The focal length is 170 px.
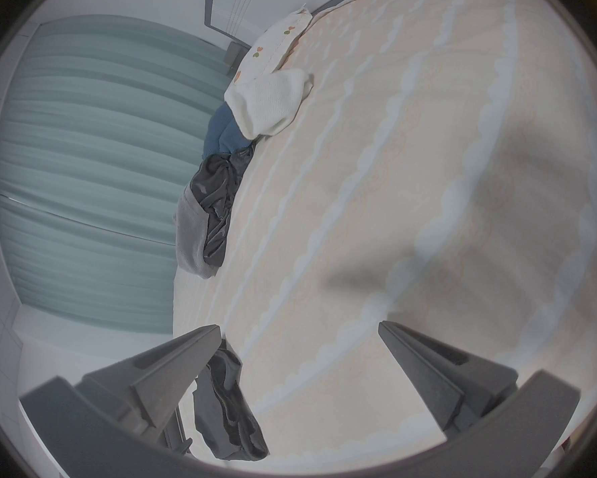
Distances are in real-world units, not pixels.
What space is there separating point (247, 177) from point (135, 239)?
1.65 metres

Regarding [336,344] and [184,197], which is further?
[184,197]

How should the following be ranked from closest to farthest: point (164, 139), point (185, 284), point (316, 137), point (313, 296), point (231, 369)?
point (313, 296)
point (316, 137)
point (231, 369)
point (185, 284)
point (164, 139)

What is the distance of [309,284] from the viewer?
0.15 meters

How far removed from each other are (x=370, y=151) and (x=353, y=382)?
0.573ft

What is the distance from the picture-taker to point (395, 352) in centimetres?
7.0

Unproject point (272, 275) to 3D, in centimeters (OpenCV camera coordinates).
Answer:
(-3.0, 4.2, 19.8)

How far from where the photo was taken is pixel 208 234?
0.35 meters

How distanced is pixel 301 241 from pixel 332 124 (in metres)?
0.14

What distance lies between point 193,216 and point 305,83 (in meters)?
0.32

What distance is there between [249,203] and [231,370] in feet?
0.89

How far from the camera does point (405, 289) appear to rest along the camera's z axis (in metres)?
0.09

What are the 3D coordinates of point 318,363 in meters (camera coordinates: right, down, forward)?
(0.017, 0.100, 0.123)

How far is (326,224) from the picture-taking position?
0.15 m

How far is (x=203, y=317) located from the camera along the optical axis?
400 mm

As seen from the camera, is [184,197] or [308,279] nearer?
[308,279]

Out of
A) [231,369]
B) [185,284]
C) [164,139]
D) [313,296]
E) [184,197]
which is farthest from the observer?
[164,139]

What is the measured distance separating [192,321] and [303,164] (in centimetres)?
60.5

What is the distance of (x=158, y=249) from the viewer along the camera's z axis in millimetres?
1385

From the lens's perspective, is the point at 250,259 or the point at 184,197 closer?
the point at 250,259

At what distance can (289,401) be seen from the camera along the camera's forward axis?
13.3 centimetres

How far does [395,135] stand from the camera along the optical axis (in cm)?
11.2

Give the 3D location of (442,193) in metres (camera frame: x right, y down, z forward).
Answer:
(0.084, -0.027, 0.083)
